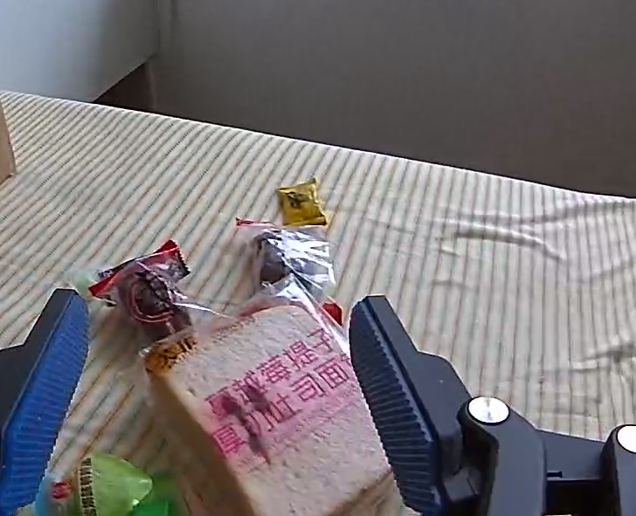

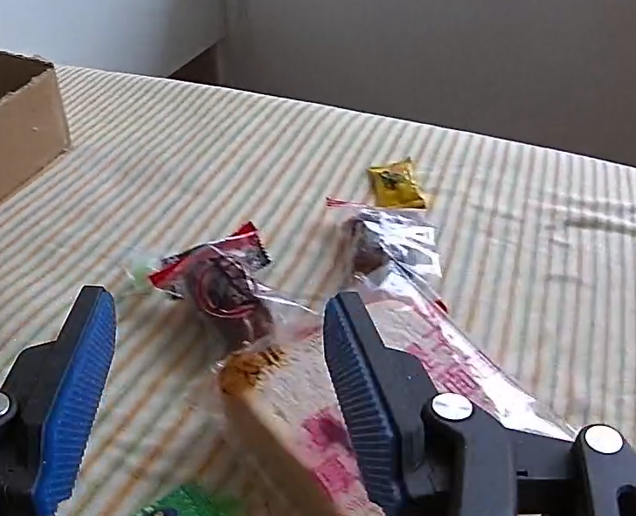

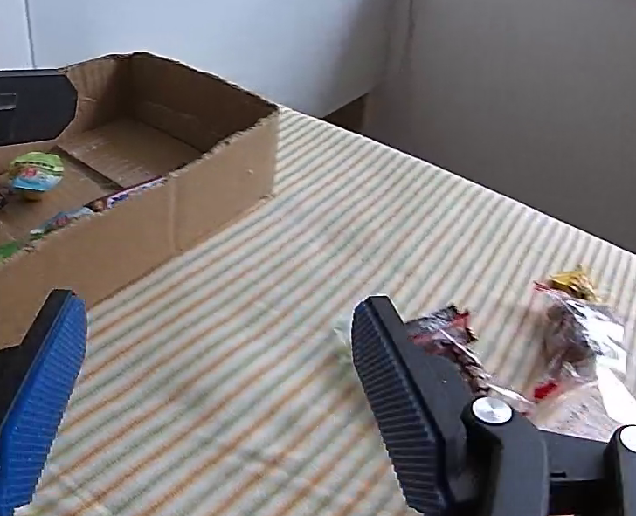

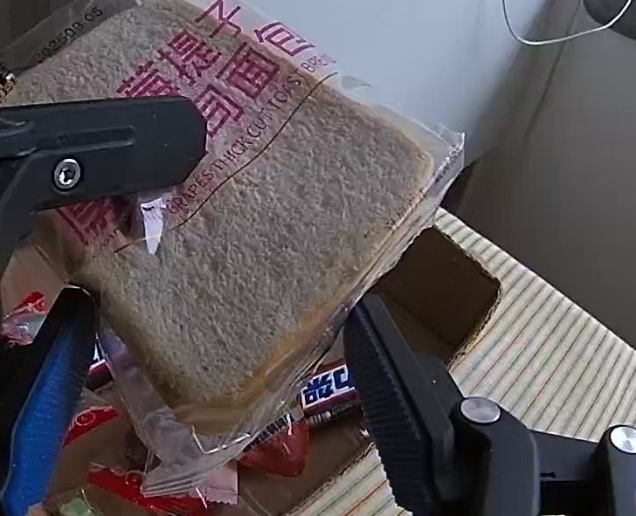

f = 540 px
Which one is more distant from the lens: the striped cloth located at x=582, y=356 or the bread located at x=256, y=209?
the striped cloth
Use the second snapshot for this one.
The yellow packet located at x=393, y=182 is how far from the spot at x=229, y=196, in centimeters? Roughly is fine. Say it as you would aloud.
ten centimetres
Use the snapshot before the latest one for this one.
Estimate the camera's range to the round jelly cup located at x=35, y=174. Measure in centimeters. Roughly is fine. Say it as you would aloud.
thirty-one centimetres
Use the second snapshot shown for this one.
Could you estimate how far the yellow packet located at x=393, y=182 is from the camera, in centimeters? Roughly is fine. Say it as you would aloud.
thirty-one centimetres
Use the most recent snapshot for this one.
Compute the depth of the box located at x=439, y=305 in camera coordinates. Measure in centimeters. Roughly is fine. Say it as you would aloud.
thirty-two centimetres
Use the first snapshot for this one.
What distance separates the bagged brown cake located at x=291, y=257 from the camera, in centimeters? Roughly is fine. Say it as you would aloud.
thirty centimetres
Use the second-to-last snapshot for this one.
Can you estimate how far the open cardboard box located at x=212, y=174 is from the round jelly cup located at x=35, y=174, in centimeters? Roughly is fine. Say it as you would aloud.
thirteen centimetres
